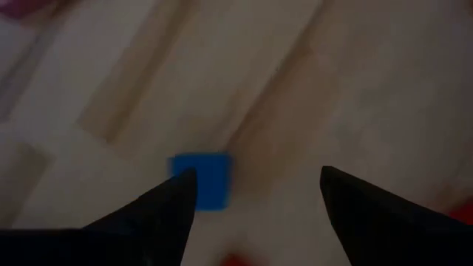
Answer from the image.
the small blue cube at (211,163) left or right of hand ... left
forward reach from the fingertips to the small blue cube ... 0.9in
